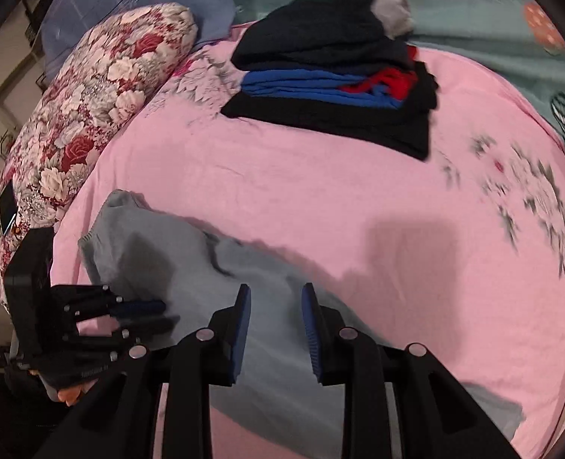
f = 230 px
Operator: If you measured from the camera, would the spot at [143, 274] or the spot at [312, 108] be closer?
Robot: spot at [143, 274]
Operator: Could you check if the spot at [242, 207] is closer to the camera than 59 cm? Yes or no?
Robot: Yes.
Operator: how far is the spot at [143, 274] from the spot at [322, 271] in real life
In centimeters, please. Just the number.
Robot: 19.1
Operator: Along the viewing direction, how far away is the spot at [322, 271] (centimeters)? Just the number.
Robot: 20.7
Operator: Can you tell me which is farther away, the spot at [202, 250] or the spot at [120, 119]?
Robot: spot at [120, 119]
